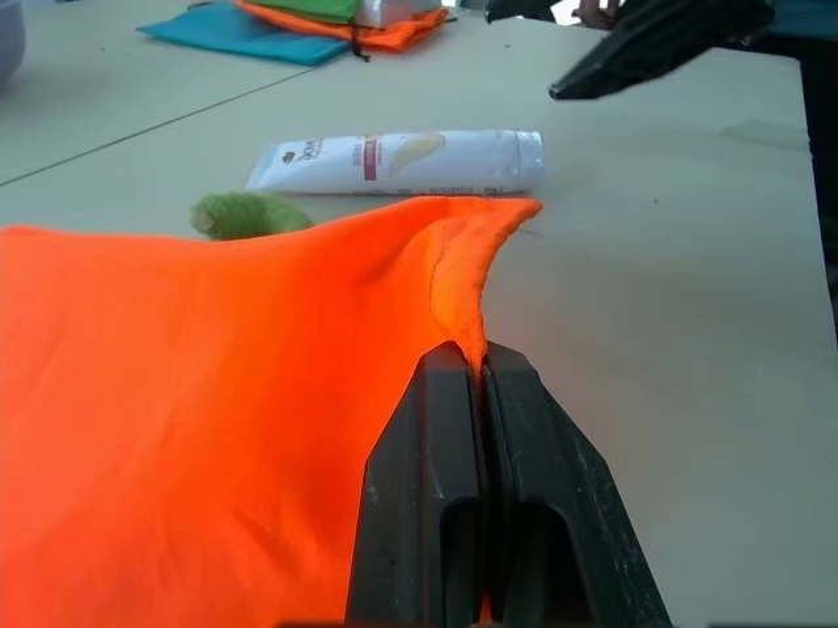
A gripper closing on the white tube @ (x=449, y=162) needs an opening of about 0.033m.
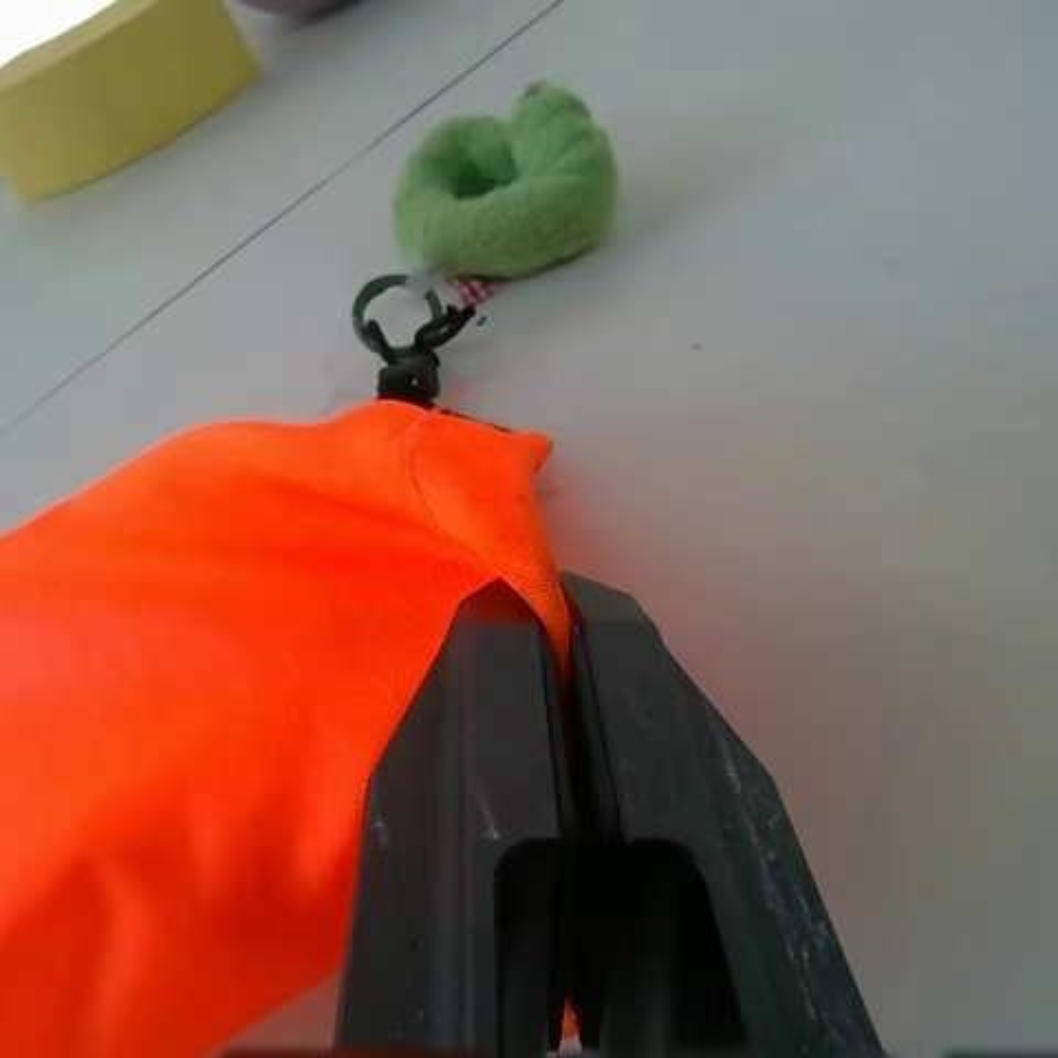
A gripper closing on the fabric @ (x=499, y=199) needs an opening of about 0.058m.
